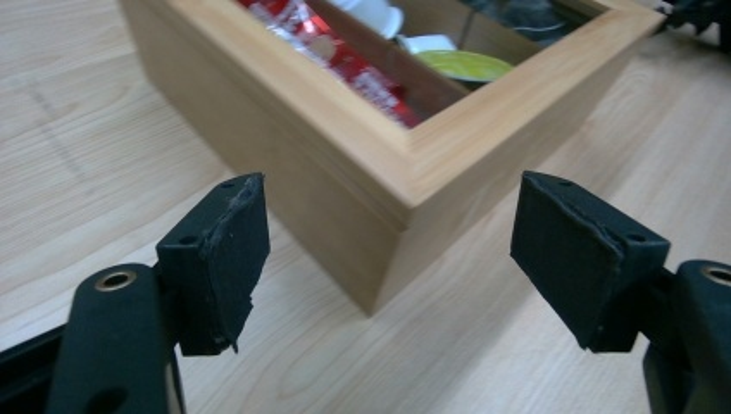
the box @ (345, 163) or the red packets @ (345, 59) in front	The box
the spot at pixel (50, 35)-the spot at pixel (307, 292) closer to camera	The spot at pixel (307, 292)
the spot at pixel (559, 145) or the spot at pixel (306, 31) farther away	The spot at pixel (559, 145)
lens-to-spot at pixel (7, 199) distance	0.191 m
